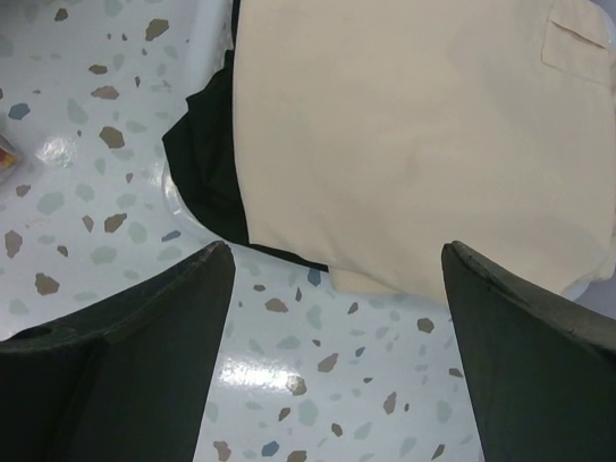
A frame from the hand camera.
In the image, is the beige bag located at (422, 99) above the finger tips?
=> yes
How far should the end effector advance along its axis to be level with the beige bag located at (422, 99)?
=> about 13.9 cm
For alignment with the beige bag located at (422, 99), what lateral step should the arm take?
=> right by 5.2 cm
